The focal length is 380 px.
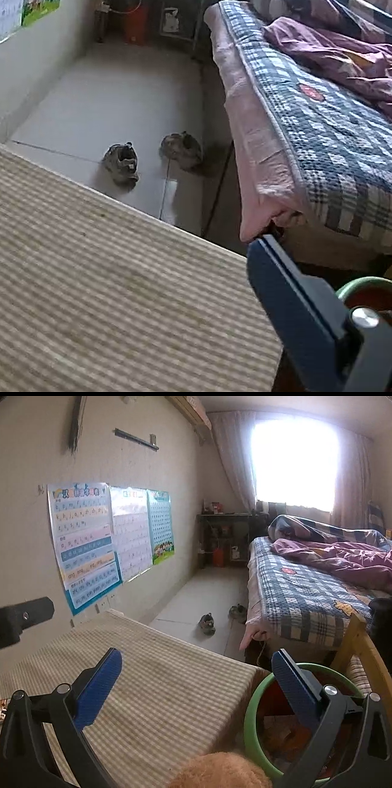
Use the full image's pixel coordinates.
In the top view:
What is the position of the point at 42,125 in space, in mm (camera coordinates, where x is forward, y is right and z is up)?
(1361, -592, 270)

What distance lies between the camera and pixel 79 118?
1.47 m

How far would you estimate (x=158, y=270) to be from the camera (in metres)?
0.42

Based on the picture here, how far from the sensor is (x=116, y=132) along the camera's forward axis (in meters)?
1.46

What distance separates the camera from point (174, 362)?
0.34 m

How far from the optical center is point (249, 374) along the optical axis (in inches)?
13.83

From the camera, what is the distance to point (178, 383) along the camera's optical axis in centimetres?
32.6

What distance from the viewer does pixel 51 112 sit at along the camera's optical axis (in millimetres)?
1450

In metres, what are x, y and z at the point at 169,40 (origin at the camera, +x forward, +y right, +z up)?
(2.421, -0.152, 1.044)

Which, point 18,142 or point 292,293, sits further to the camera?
point 18,142

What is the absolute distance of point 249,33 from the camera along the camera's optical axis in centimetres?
129.8

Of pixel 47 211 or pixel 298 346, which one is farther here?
pixel 47 211

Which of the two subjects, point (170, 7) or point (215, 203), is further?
point (170, 7)

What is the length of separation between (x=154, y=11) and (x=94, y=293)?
92.19 inches

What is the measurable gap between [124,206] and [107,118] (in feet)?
3.70

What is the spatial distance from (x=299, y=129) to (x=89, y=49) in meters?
1.79

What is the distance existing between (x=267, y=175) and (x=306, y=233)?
11.9cm
